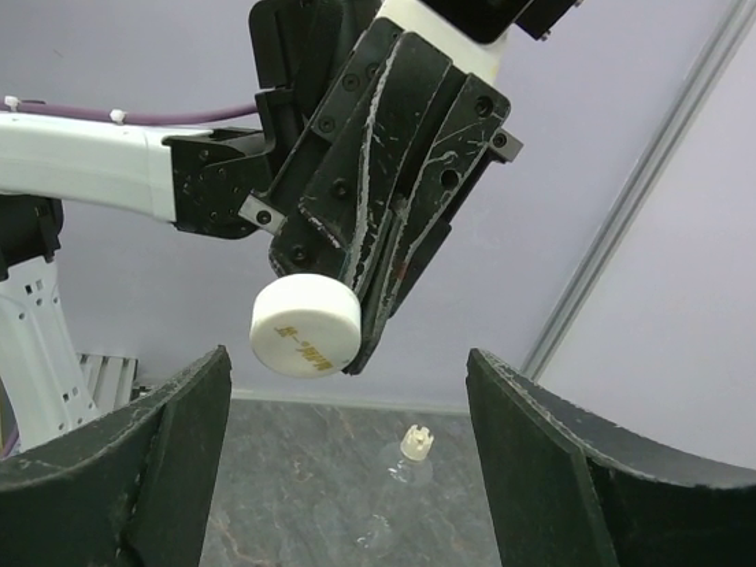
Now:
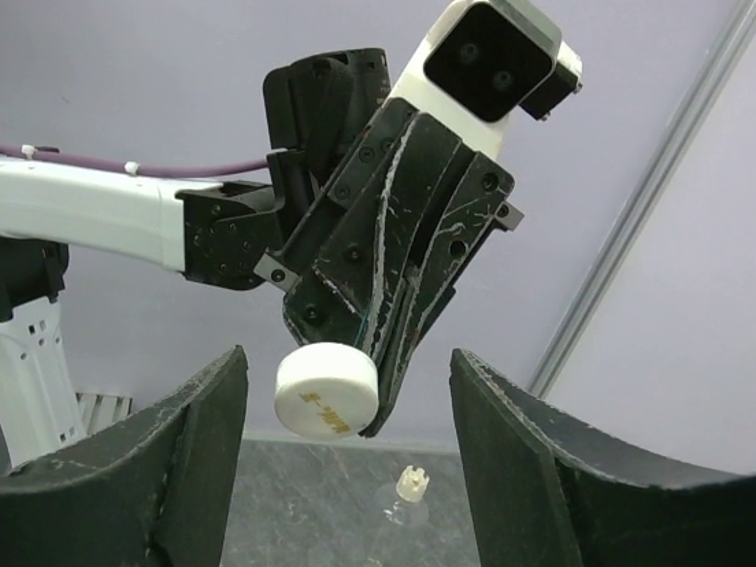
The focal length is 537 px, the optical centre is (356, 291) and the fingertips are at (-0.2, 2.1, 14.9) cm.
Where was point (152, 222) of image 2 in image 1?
[140, 171]
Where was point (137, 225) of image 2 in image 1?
[125, 175]
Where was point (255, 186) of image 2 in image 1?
[247, 132]
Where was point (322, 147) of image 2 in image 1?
[312, 83]
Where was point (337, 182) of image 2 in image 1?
[321, 114]
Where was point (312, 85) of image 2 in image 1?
[300, 15]
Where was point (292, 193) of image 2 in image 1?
[283, 135]
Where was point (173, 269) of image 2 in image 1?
[164, 219]
